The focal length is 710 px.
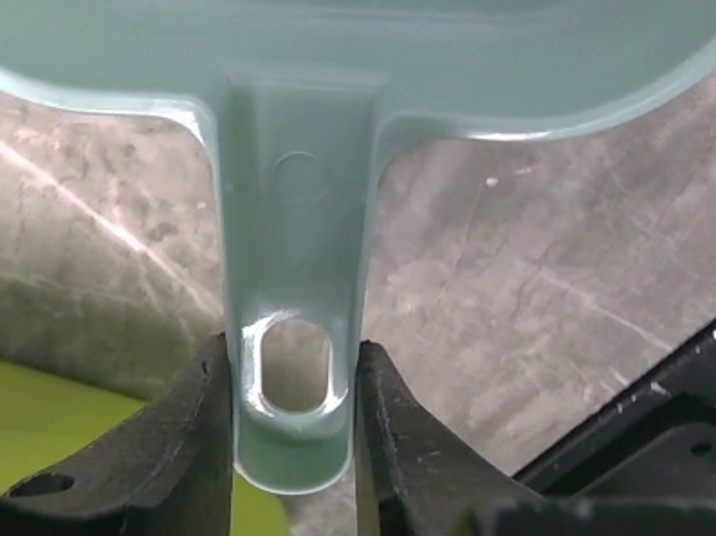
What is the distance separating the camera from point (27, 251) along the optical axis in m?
0.183

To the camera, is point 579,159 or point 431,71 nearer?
point 431,71

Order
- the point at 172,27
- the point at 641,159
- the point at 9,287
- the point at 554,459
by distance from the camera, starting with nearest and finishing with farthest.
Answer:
the point at 172,27, the point at 641,159, the point at 9,287, the point at 554,459

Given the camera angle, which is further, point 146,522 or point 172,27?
point 172,27

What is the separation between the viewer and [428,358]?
210 mm

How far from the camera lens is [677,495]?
23.8 centimetres

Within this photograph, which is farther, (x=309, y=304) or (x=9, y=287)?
(x=9, y=287)

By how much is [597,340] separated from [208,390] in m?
0.132

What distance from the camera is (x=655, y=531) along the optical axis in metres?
0.033

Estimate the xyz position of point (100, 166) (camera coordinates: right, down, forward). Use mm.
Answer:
(-61, -24, 166)

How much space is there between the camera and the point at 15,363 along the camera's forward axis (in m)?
0.204

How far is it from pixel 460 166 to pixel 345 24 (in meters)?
0.054

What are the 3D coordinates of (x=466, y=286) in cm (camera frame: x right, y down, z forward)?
(2.9, 0.5, 19.1)

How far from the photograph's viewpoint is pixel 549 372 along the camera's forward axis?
21.4 cm

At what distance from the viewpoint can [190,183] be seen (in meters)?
0.169

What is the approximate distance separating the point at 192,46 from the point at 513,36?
5.5 cm

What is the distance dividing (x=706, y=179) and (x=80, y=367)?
0.588ft

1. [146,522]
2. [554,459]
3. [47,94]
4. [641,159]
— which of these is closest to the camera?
[146,522]

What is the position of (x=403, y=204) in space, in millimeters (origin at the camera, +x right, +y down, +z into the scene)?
(11, -15, 174)

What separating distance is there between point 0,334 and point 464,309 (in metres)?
0.135

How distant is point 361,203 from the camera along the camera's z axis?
0.111 m

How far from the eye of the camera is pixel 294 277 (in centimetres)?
11.8

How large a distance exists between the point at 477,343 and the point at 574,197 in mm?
54
